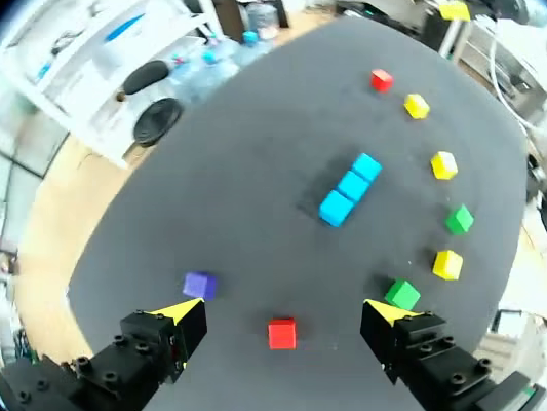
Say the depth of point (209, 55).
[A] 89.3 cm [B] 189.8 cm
A
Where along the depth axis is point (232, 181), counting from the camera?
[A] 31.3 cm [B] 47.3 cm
A
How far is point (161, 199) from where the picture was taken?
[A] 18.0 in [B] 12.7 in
B
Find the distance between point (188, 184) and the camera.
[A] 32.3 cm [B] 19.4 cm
A
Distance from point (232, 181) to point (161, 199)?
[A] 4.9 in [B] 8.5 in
A
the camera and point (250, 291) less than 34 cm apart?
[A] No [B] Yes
B
